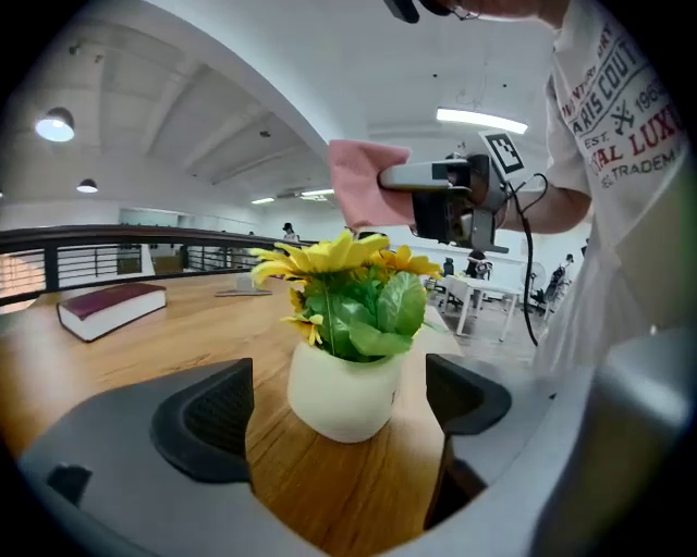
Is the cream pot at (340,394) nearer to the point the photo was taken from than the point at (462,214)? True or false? True
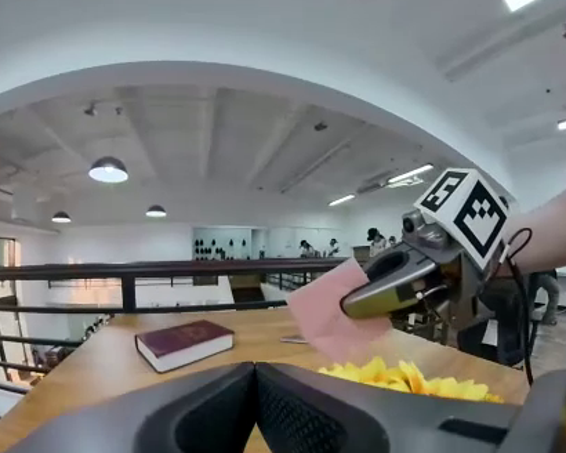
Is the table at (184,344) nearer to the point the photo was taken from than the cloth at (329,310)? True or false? False
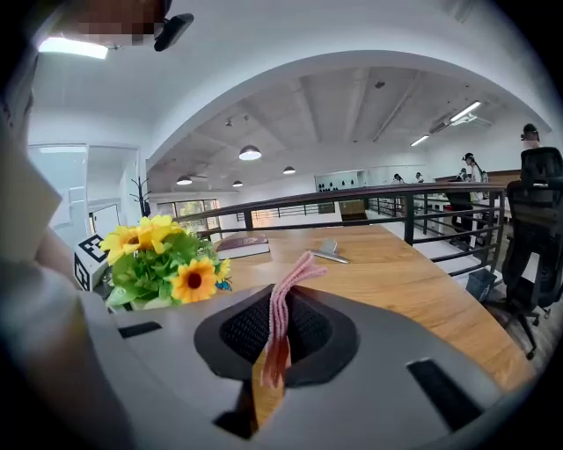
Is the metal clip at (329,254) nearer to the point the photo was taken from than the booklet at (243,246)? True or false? True
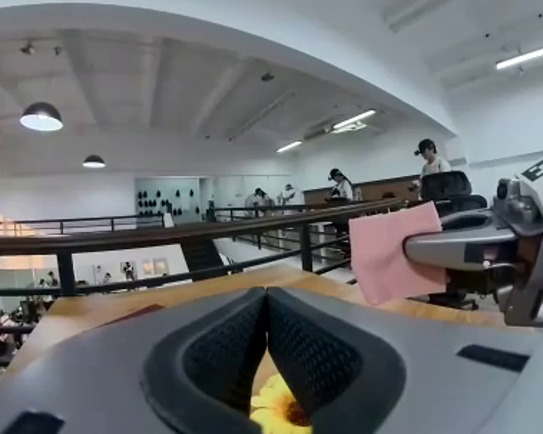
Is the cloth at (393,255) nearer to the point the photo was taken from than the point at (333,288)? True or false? True
